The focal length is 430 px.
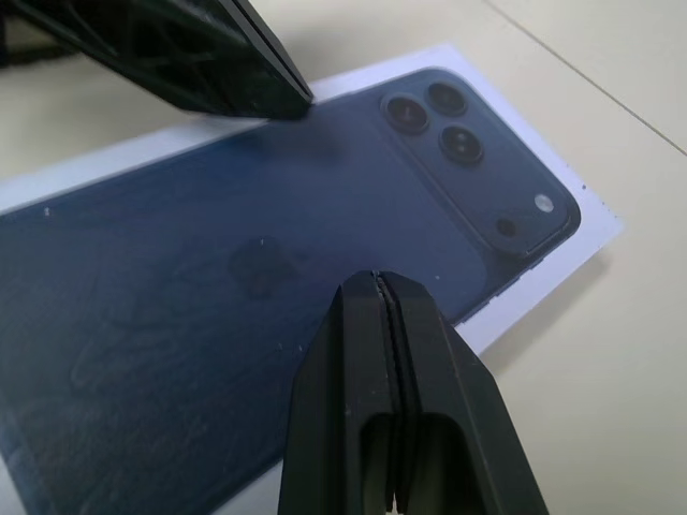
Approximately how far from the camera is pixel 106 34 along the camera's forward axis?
0.325 ft

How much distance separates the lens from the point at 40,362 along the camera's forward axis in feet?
0.273

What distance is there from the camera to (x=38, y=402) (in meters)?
0.079

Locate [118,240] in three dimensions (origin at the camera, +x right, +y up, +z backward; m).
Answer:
(-0.051, 0.004, -0.098)

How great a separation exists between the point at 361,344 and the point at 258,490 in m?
0.039

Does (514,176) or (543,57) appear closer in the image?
(514,176)

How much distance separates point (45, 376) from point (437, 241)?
9.6 cm

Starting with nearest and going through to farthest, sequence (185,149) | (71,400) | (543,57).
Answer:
(71,400) < (185,149) < (543,57)

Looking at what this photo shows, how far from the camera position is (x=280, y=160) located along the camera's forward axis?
118 mm

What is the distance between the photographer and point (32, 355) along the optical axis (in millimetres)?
83

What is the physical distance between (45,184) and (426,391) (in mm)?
101

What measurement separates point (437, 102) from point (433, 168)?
0.117 ft

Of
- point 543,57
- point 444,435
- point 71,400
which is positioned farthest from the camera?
point 543,57

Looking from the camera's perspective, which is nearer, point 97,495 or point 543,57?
point 97,495

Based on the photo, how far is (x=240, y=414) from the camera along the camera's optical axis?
0.281 ft

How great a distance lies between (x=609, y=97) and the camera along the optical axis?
0.240 m

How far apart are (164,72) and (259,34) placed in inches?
1.04

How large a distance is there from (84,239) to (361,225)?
6.7 centimetres

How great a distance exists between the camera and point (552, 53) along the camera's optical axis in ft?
0.822

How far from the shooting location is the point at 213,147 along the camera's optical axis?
0.372 feet

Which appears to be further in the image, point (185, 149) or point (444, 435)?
point (185, 149)

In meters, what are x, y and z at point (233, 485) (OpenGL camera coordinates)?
(-0.020, -0.044, -0.080)

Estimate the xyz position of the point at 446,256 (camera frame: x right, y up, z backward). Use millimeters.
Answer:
(30, 0, -116)
